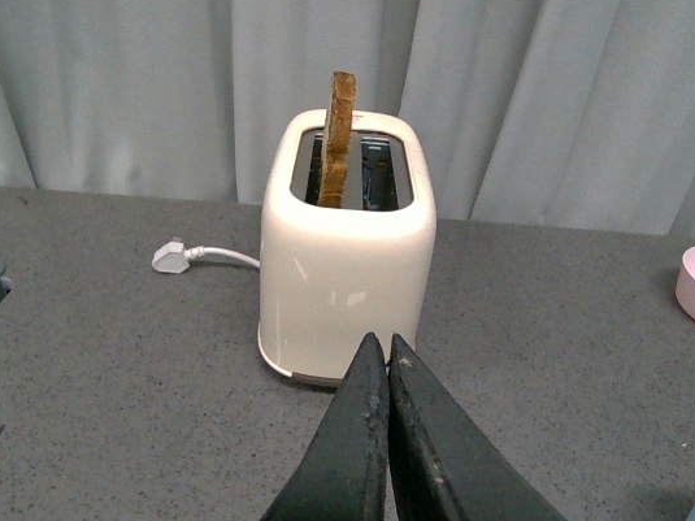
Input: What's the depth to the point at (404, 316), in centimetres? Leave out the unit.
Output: 39.6
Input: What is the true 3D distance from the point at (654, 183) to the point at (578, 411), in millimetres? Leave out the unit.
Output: 355
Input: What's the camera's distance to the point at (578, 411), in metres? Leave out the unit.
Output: 0.445
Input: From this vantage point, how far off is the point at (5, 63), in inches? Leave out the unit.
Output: 23.3
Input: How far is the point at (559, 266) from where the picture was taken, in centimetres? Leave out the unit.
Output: 62.0
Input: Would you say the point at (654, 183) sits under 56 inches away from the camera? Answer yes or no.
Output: Yes.
